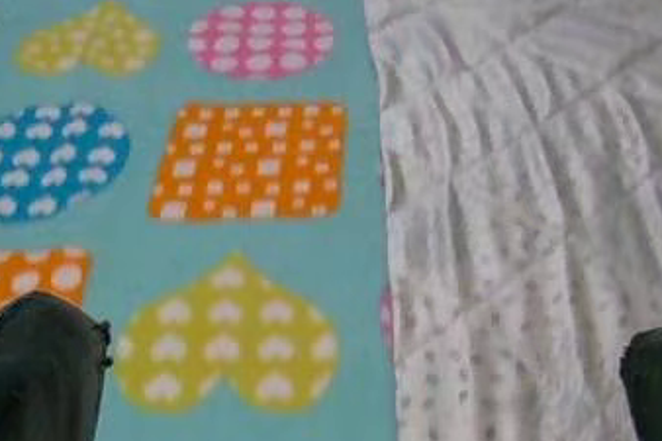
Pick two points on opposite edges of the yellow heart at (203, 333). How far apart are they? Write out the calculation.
Actual span: about 12.4 cm
Endpoints: (126, 333), (333, 333)
Span in pixels = 333 - 126 = 207 px
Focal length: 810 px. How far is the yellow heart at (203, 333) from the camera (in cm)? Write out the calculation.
Depth = focal length * actual span / span in pixels = 810 * 12.4 / 207 = 48.5 cm
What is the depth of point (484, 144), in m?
0.604
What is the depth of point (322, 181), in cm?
57.5
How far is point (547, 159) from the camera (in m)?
0.588
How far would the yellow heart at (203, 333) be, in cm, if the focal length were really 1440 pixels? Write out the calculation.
Depth = focal length * actual span / span in pixels = 1440 * 12.4 / 207 = 86.3 cm
